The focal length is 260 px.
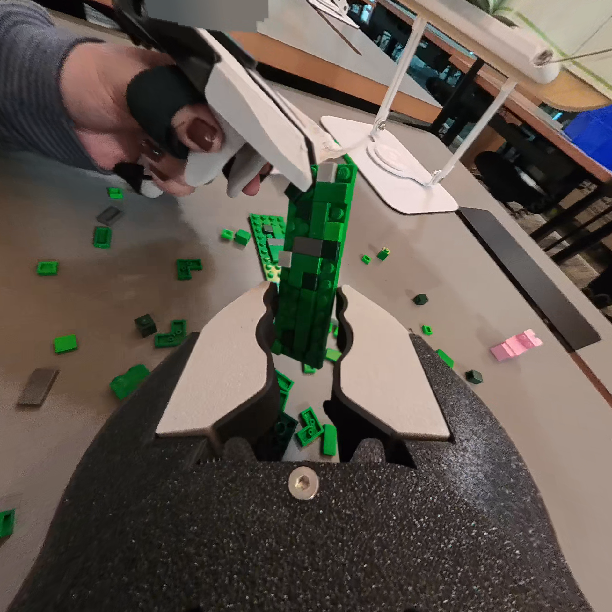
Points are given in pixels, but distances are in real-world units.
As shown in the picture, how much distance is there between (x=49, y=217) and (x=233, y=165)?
0.12 meters

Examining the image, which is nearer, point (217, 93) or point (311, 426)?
point (217, 93)

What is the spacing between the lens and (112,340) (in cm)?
14.0

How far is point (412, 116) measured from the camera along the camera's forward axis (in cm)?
56.0

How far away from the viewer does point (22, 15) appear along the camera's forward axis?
0.439 ft

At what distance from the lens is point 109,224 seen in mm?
176

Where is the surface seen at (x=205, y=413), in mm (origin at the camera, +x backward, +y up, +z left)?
(-66, -28, 26)

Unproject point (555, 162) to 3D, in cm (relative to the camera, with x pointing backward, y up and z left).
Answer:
(-124.9, 70.0, -121.5)

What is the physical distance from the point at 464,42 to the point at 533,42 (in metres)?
0.07

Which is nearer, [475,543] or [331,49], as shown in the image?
[475,543]

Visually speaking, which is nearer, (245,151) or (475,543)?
(475,543)

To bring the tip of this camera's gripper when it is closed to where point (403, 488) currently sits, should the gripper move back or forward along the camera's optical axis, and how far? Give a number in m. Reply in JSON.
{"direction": "back", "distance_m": 0.095}

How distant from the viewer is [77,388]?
0.12m

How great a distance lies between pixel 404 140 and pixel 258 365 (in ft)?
1.89

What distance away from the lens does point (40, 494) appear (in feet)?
0.33

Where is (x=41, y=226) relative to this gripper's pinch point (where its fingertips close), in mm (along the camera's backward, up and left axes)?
(-16, 40, 165)

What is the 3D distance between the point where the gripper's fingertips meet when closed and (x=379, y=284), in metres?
0.12

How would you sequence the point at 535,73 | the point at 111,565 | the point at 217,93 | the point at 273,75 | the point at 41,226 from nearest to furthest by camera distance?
the point at 111,565 → the point at 217,93 → the point at 41,226 → the point at 535,73 → the point at 273,75

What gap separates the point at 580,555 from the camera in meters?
0.17

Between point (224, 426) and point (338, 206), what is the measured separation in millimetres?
94

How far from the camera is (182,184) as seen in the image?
0.17 m

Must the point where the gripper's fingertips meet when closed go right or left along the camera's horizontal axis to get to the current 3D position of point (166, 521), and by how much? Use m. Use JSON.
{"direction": "left", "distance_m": 0.024}

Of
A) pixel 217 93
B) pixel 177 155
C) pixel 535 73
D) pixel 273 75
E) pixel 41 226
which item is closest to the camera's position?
pixel 217 93

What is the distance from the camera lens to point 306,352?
126mm

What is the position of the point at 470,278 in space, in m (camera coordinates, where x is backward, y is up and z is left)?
(-0.311, 0.033, -0.200)

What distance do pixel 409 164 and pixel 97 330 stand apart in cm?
46.9

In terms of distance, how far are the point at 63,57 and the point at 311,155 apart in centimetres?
13.8
